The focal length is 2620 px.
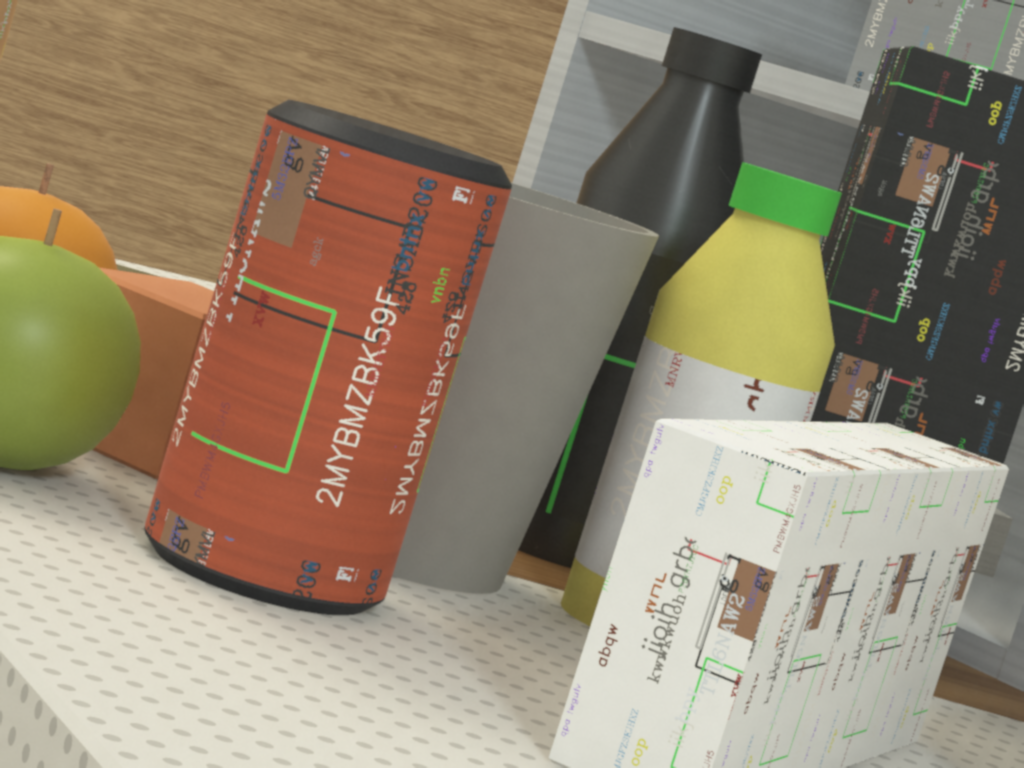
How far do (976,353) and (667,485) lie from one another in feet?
0.858

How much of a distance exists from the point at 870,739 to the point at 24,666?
0.246 meters

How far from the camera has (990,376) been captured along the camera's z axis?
821mm

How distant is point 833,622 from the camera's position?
626 millimetres

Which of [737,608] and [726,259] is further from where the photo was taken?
[726,259]

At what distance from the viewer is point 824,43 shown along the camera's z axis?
1.149m

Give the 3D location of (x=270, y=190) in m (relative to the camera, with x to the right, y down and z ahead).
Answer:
(-0.061, -0.049, 0.659)

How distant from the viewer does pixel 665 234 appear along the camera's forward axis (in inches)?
32.43

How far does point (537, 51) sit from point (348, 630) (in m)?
3.678

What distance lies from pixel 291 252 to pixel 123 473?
14.4 cm

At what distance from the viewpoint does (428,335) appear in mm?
661

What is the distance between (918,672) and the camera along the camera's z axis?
714 millimetres

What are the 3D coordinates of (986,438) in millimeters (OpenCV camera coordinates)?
(149, 17, 824)

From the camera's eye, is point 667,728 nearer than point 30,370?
Yes

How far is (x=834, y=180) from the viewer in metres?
1.182

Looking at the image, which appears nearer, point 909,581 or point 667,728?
point 667,728

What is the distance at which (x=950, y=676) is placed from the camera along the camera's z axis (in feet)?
2.806
